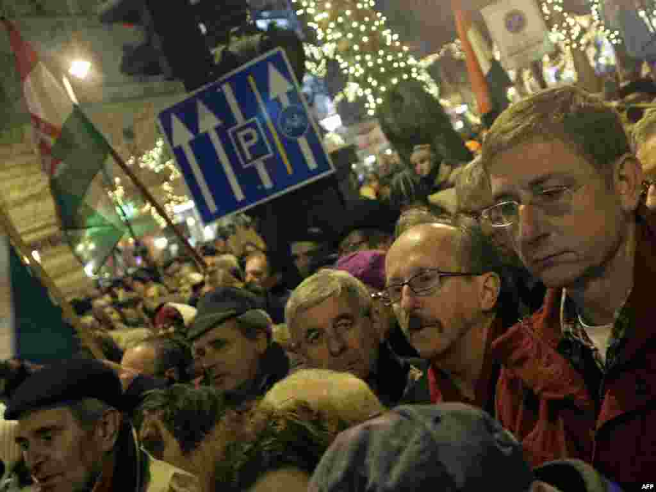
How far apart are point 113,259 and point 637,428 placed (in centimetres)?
2410

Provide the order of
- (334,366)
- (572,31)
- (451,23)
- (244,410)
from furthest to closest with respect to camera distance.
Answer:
1. (451,23)
2. (572,31)
3. (334,366)
4. (244,410)

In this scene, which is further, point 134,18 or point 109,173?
point 109,173

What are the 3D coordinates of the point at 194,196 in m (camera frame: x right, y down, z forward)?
(-1.10, -0.41, 5.75)

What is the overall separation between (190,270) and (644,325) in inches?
415

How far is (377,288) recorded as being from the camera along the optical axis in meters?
4.05

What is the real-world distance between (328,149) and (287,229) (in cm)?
156

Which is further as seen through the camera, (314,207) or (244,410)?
(314,207)

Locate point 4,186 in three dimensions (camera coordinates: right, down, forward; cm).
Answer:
(-971, -180, 2100)

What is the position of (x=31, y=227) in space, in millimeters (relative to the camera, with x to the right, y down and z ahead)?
(-9184, -566, 21719)

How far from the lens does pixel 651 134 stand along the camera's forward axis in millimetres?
2973

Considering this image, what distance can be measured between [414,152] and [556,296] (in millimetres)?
6324

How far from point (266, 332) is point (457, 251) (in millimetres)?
1919

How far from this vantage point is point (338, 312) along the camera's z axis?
3.36 m

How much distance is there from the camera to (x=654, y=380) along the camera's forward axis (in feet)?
5.28

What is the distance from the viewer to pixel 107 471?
289 centimetres

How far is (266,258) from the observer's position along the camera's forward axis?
6.93 metres

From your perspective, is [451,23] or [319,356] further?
[451,23]

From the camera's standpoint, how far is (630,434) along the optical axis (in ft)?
5.36

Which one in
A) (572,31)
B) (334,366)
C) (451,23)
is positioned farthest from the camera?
(451,23)

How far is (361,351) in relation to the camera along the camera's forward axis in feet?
10.8

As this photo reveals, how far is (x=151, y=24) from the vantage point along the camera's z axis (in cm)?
554

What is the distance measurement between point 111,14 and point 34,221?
58.2 feet
